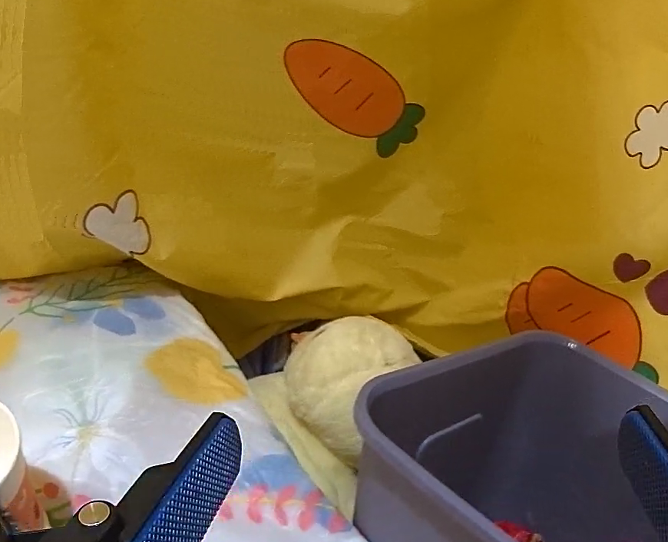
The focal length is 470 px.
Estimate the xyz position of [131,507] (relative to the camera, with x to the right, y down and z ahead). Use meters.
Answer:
(-0.042, 0.044, 0.077)

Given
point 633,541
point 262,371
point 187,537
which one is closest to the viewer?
point 187,537

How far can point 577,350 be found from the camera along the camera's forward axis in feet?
1.10

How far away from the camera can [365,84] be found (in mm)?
433

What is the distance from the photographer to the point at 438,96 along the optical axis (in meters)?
0.46

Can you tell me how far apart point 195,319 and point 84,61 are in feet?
0.74

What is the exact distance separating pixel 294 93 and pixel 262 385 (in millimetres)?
279

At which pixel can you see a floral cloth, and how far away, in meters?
(114, 382), 0.294 meters

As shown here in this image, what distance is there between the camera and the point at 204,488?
95 mm

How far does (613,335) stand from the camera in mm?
415

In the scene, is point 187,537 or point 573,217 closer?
point 187,537

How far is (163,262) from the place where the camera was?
15.11 inches

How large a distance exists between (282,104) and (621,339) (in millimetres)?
412

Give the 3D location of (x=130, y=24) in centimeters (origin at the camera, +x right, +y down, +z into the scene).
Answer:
(-16.1, -18.0, 29.2)

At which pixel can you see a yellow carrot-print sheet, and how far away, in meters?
[436, 105], 0.467 meters

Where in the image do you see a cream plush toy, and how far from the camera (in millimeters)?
(336,382), 379 millimeters

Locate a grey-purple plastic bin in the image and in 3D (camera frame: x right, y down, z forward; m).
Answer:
(436, 490), at (0.039, 0.091, 0.175)

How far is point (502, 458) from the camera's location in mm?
372

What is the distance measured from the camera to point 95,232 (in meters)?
0.33

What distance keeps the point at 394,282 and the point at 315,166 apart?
0.18 m

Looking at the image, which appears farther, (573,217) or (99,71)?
(573,217)
